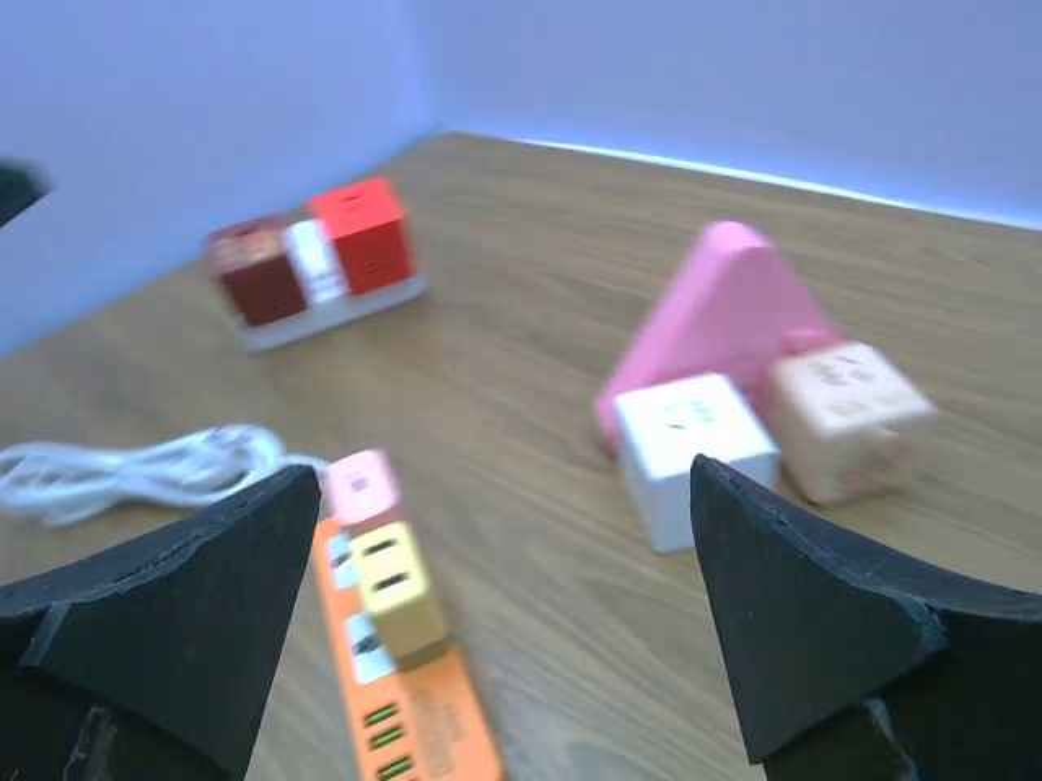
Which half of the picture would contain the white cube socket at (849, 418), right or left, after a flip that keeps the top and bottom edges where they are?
left

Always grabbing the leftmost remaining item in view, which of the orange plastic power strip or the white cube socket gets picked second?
the white cube socket

